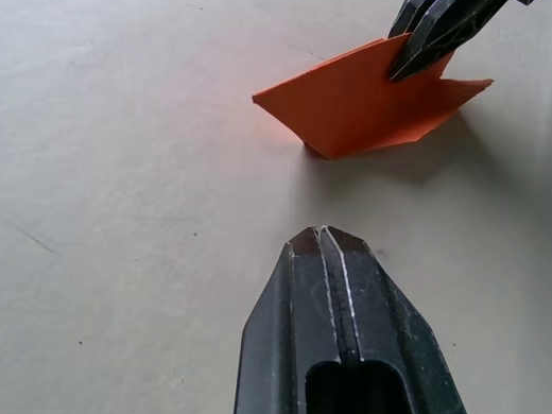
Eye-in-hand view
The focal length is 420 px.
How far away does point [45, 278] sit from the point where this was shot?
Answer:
13.2 cm
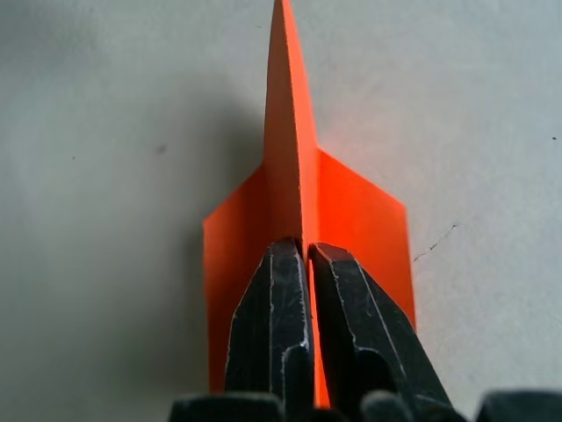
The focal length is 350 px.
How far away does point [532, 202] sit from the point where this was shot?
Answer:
12.9 cm
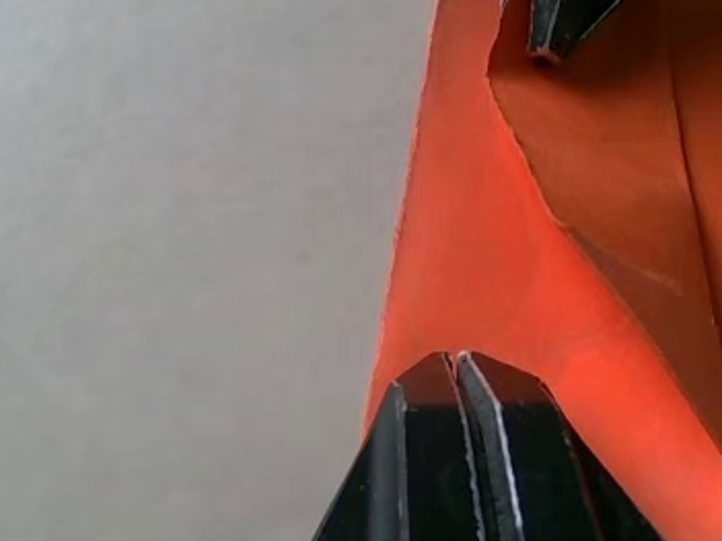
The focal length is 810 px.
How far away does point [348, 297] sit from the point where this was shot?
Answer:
11.6 cm
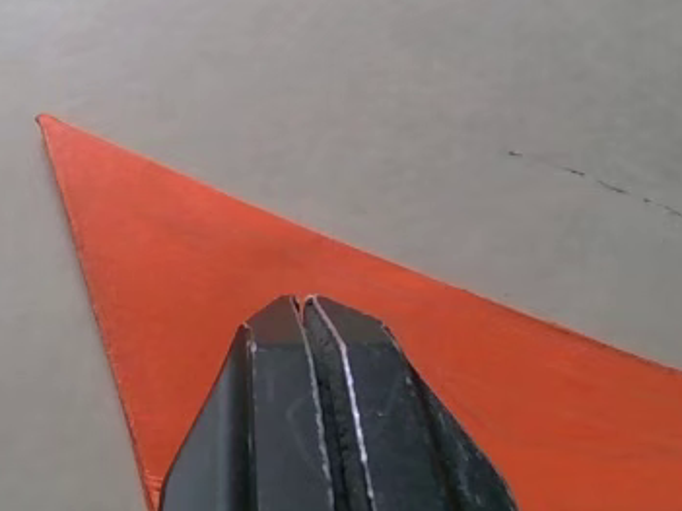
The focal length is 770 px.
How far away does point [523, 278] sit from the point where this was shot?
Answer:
12.2 cm
